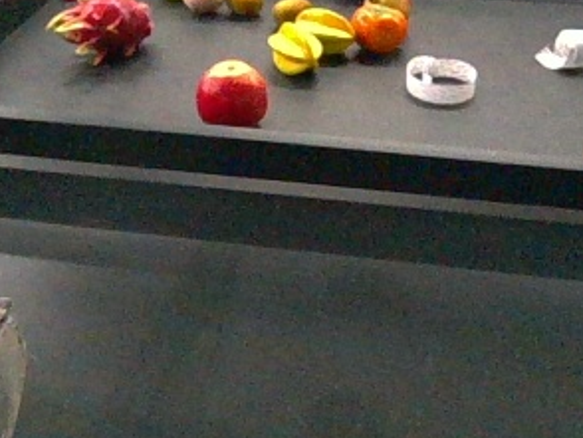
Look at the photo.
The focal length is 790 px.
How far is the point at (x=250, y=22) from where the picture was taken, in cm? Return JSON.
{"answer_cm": 134.7}
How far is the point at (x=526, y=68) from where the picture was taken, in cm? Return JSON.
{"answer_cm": 120.1}
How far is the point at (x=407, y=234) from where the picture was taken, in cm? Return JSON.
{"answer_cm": 79.3}
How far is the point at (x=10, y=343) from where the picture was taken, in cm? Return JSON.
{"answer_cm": 9.5}
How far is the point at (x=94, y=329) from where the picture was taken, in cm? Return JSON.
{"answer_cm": 73.4}
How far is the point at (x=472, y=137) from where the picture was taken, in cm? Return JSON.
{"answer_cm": 102.8}
